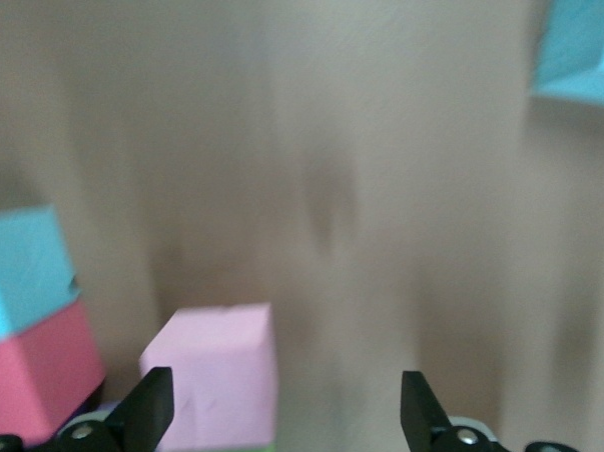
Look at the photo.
Q1. Tell me the along-axis distance from the gripper's tips to the light blue block @ [24, 271]. Give it in inches. Format: JSON
A1. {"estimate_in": 2}

Q2. Please state the horizontal and vertical adjustment that aligns the gripper's axis with the light blue block @ [24, 271]. Give it in inches. Format: JSON Count right and down as positive.
A2. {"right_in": -6, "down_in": -2}

Q3. Checking alignment with the crimson block @ [40, 370]: does the arm go left or right? Format: JSON
A3. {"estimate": "left"}

